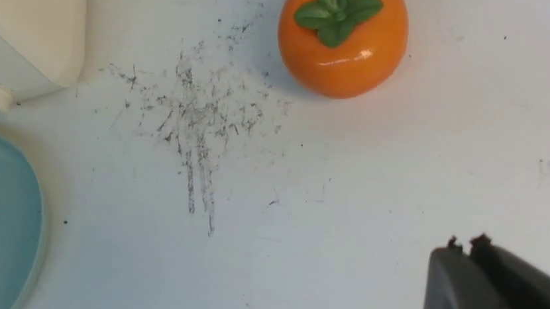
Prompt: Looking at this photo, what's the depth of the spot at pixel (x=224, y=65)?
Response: About 454 mm.

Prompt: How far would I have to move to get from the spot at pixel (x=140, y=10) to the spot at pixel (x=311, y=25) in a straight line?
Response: Looks like 190 mm.

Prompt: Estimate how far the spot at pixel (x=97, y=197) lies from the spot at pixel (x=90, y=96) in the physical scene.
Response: Just about 91 mm.

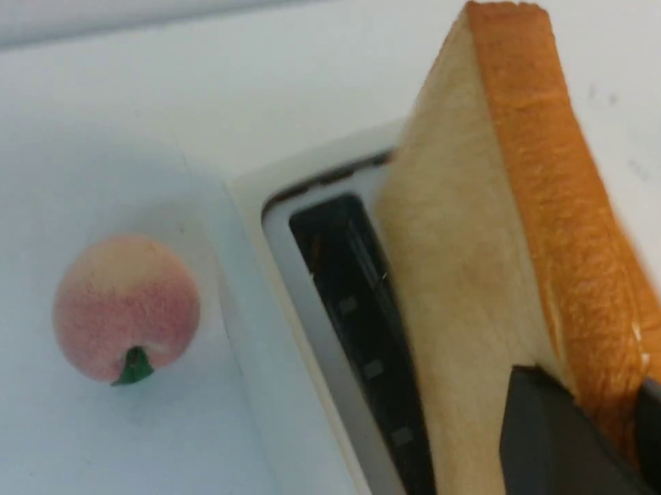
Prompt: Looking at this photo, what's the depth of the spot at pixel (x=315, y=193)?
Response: About 266 mm.

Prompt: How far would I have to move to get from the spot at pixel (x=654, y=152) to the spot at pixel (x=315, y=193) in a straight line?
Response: Looks like 405 mm.

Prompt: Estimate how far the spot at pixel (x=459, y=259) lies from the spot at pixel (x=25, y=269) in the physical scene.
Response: Just about 347 mm.

